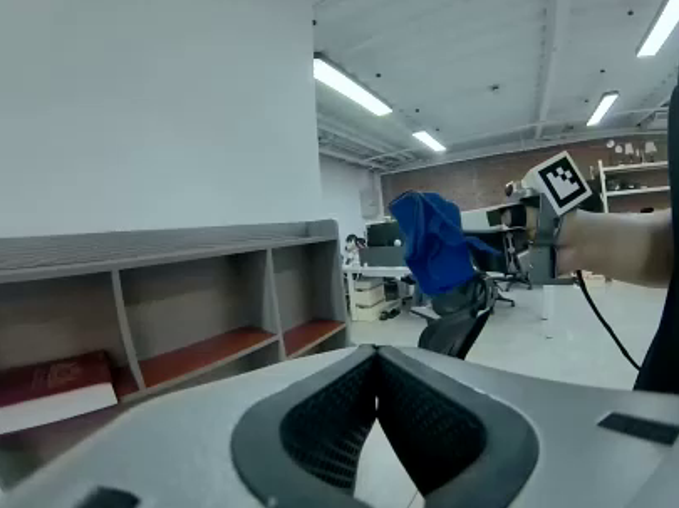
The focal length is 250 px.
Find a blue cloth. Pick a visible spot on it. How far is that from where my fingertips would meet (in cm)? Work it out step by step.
Where the fingertips would meet: pixel (389, 337), depth ~ 11.0 cm
Blue cloth: pixel (430, 222), depth ~ 30.4 cm
Ahead = object depth - fingertip depth = 30.4 - 11.0 = 19.4 cm
Right of the fingertips ~ 6.2 cm
Down from the fingertips ~ -5.2 cm
Total distance = sqrt(ahead**2 + right**2 + down**2) = sqrt(19.4**2 + 6.2**2 + (-5.2)**2) = 21.0 cm
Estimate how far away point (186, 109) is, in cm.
50.6
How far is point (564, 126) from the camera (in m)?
3.917
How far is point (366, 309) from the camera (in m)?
3.062
